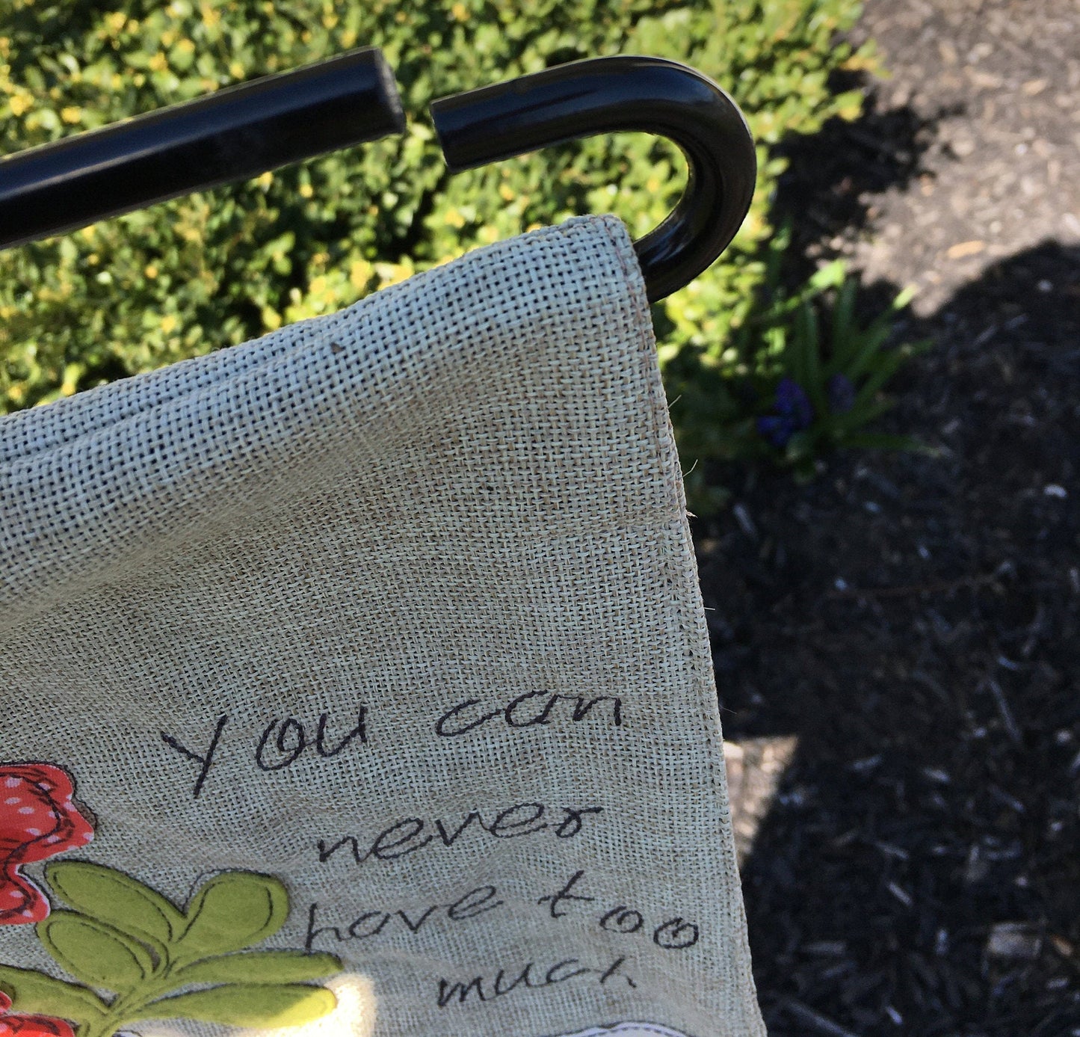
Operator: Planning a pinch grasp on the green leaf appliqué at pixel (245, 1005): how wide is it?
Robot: approximately 0.8 centimeters
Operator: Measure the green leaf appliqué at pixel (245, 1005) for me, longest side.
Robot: approximately 4.0 centimeters
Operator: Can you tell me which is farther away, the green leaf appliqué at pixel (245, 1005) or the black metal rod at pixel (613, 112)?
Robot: the green leaf appliqué
